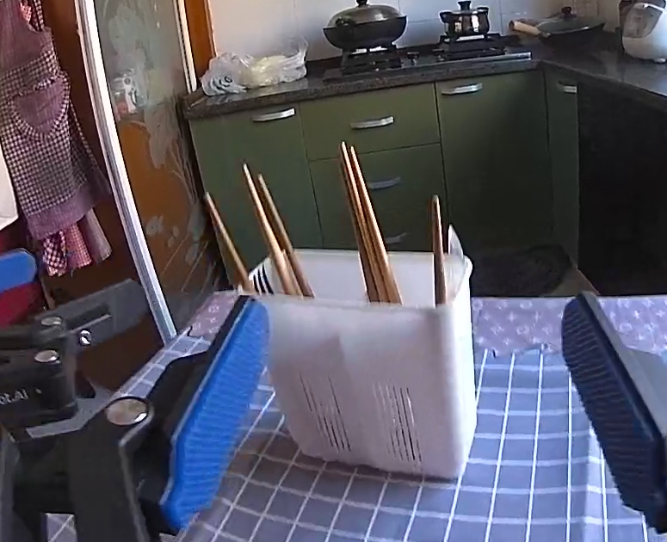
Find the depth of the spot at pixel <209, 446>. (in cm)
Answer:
9.3 cm
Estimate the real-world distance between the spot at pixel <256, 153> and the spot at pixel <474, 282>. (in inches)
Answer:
36.1 in
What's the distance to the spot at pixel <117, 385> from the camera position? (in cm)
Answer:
167.1 cm
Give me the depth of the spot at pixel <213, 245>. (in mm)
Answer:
2014 mm
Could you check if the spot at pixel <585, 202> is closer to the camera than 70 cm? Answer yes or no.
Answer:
No
